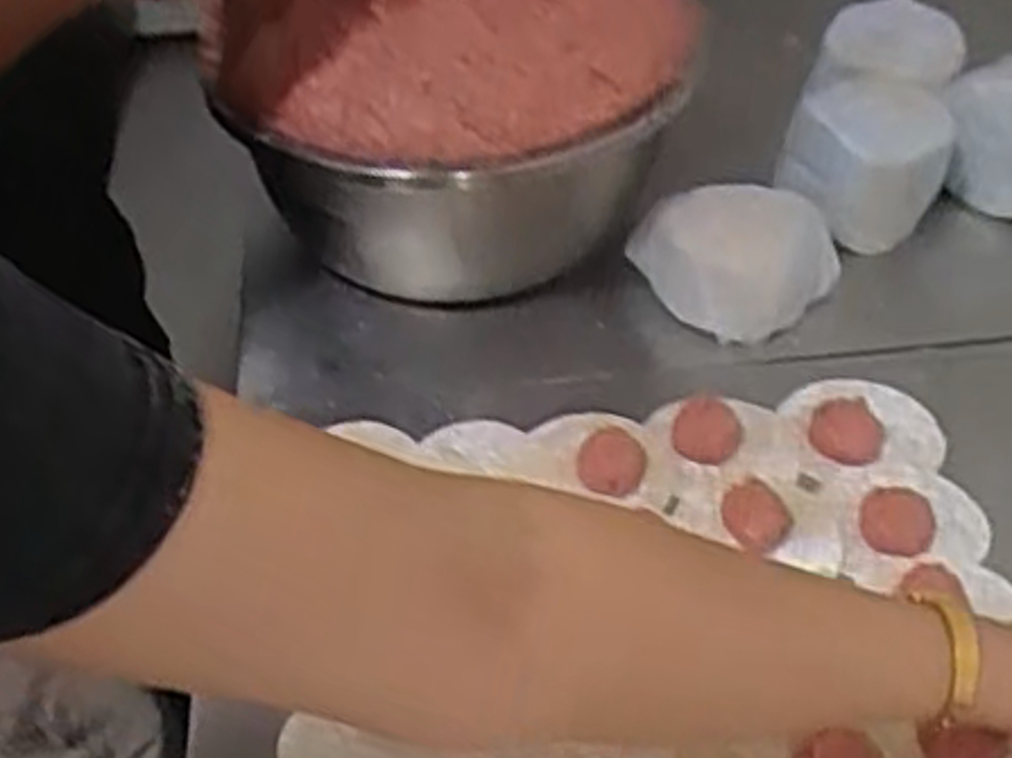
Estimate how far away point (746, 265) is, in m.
0.705
